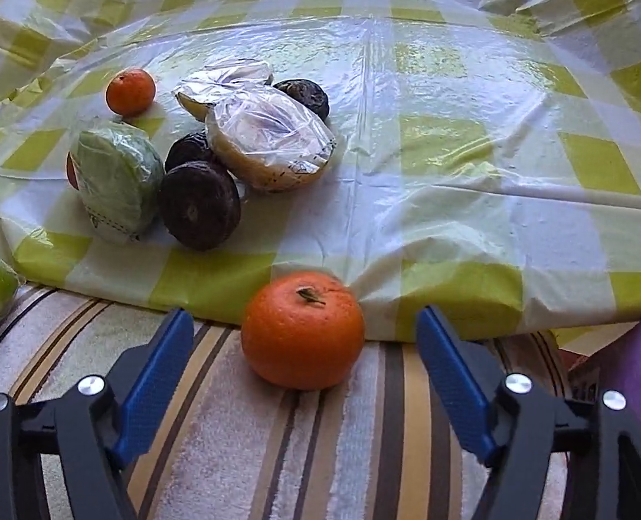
A string stretched from pixel 351,321 to pixel 182,16 would measure 473 mm.
Looking at pixel 122,207 and pixel 351,321, what sits nearer the lens is pixel 351,321.
The picture puts pixel 470,396 at a depth of 76 mm.
Pixel 190,264 appears at a camera distance of 167 mm.
The distance between the lens and pixel 471,305 is 145 mm.
